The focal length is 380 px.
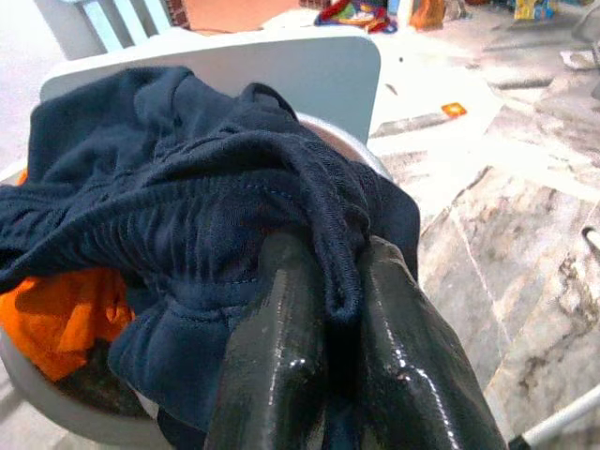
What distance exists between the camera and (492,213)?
106.2cm

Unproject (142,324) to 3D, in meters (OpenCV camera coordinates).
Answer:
(-0.055, 0.034, 0.129)

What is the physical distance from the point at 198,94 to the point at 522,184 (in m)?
1.17

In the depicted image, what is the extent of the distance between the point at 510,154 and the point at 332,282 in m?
1.33

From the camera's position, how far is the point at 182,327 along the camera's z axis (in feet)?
0.38

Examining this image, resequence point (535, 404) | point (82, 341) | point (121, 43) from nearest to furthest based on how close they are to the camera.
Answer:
1. point (82, 341)
2. point (535, 404)
3. point (121, 43)

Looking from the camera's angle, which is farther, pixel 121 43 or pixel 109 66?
pixel 121 43

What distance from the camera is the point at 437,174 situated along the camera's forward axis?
117.2 centimetres

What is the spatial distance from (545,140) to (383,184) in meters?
1.36

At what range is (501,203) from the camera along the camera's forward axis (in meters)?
1.08

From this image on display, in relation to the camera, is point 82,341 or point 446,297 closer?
point 82,341

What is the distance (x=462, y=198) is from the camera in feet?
3.62

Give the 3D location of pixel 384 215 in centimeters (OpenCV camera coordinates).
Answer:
(2.5, -0.3, 12.1)

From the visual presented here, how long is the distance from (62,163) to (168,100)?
2.82 inches

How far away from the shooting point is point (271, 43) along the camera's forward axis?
39.1 centimetres

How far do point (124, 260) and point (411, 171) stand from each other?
3.750 feet

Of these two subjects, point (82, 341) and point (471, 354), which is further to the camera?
point (471, 354)

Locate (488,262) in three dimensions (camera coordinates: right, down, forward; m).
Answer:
(0.464, 0.095, 0.965)

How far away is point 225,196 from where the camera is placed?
0.11 m

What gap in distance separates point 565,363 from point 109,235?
3.146 ft

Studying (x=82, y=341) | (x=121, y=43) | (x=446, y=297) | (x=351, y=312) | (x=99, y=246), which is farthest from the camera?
(x=121, y=43)

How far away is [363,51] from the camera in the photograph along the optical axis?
0.41 meters

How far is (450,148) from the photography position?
1243 millimetres
